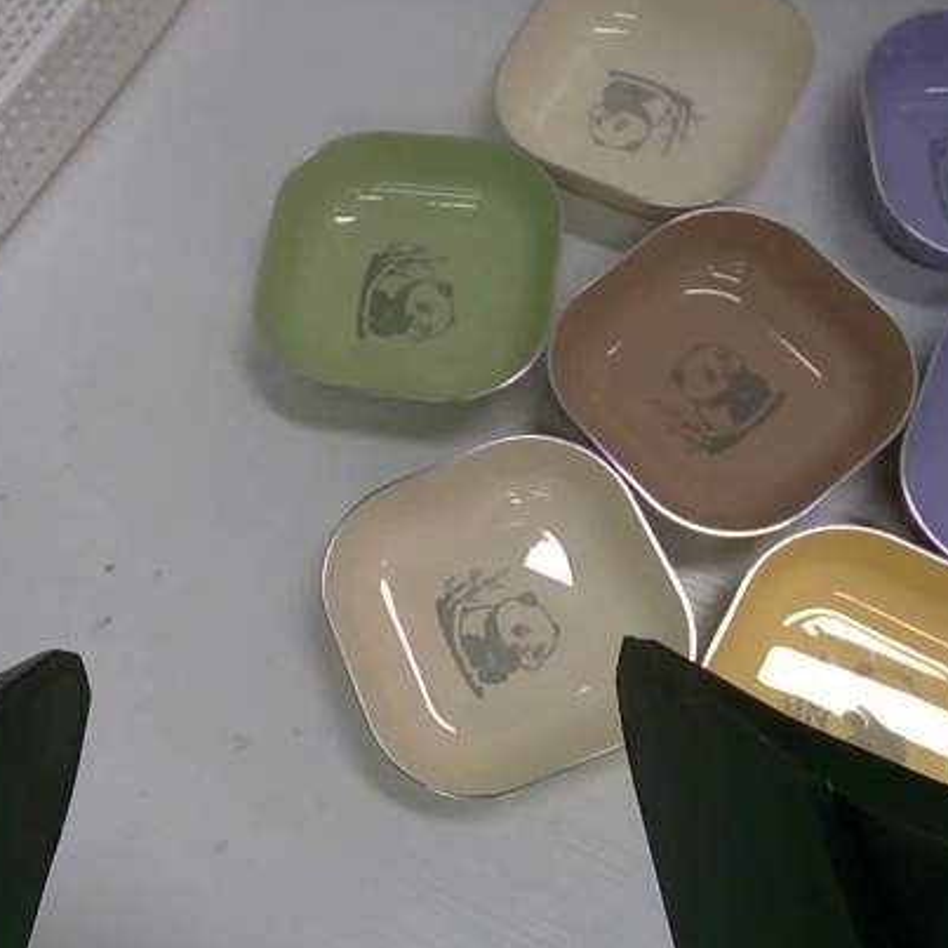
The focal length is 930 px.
Dragging the brown plate near (725, 363) to the right in the image: away from the centre or toward the centre?
away from the centre
Would the brown plate near (725, 363) be on the right or left hand side of a person facing the camera head-on?
left
